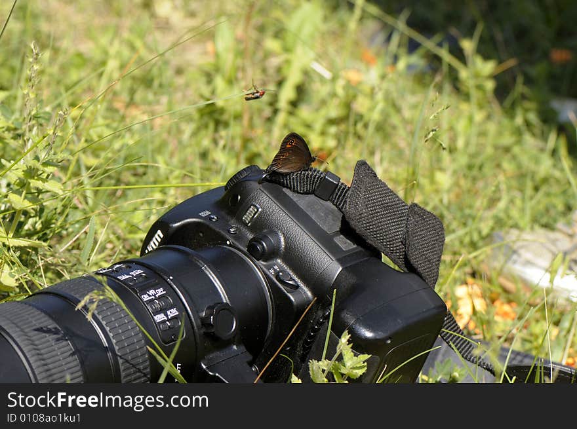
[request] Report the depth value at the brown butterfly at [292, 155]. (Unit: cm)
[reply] About 65.3 cm
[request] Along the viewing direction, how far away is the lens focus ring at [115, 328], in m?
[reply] About 0.577 m
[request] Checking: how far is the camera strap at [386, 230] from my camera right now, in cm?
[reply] About 65.0 cm
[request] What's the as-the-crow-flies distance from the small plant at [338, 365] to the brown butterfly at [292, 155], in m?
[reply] About 0.121 m
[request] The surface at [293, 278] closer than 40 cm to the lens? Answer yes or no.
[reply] No
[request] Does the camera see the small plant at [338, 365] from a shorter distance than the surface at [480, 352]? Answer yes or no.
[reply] Yes
